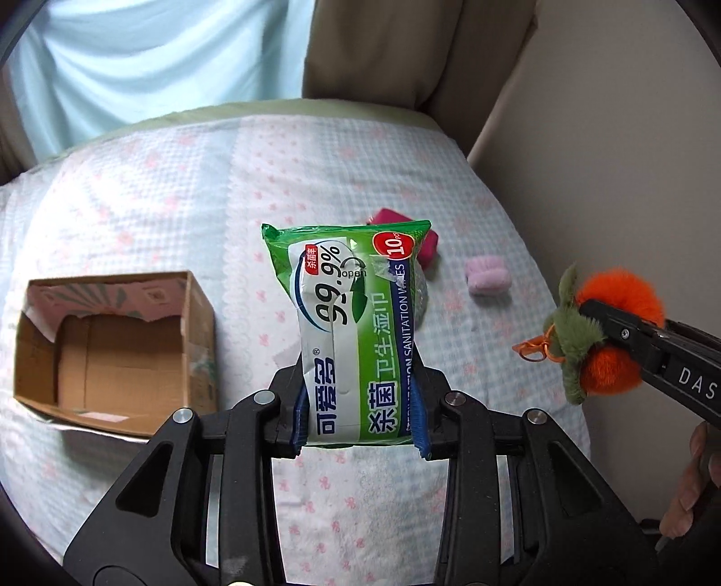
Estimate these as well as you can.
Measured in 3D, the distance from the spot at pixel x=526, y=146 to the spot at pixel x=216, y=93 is 39.0 inches.
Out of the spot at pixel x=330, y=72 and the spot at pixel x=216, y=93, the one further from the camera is the spot at pixel x=216, y=93.
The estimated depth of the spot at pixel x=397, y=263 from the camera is 4.1 inches.
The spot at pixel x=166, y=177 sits 16.5 inches from the camera.
